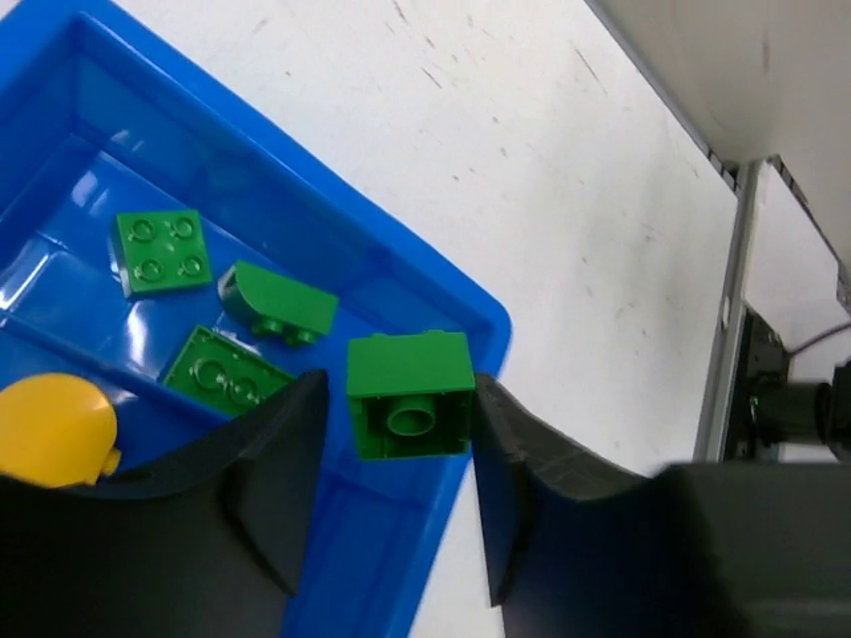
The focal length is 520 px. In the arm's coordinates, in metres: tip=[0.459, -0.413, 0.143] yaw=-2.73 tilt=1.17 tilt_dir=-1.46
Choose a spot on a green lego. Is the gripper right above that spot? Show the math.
Green lego: at (412, 382)
Going straight down, the gripper lands at: (396, 382)
Gap right in the picture ≈ -0.005 m, ignoring height (the point only appears right of the landing spot because of the viewpoint)
Gap up in the picture ≈ -0.001 m
Picture right, in the arm's axes = (cos(yaw), sin(yaw)) = (cos(-2.73), sin(-2.73)) = (-0.916, -0.400)
Picture up, in the arm's axes = (-sin(yaw), cos(yaw)) = (0.400, -0.916)
Move = gap right · picture right + gap up · picture up = -0.005 · (-0.916, -0.400) + (-0.001) · (0.400, -0.916) = (0.004, 0.003) m
Goal = tip + move = (0.459, -0.413) + (0.004, 0.003) = (0.463, -0.410) m
Distance to move = √(0.004² + 0.003²) = 0.005 m
Lined up (within 0.02 m)? 0.005 < 0.02, so yes
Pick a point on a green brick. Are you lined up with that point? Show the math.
Green brick: at (161, 253)
Going straight down, the gripper lands at: (396, 382)
Gap right in the picture ≈ -0.051 m
Gap up in the picture ≈ 0.055 m
Picture right, in the arm's axes = (cos(yaw), sin(yaw)) = (cos(-2.73), sin(-2.73)) = (-0.916, -0.400)
Picture up, in the arm's axes = (-sin(yaw), cos(yaw)) = (0.400, -0.916)
Move = gap right · picture right + gap up · picture up = -0.051 · (-0.916, -0.400) + 0.055 · (0.400, -0.916) = (0.069, -0.030) m
Goal = tip + move = (0.459, -0.413) + (0.069, -0.030) = (0.528, -0.443) m
Distance to move = √(0.069² + (-0.030)²) = 0.075 m
Lined up (within 0.02 m)? 0.075 ≥ 0.02, so no
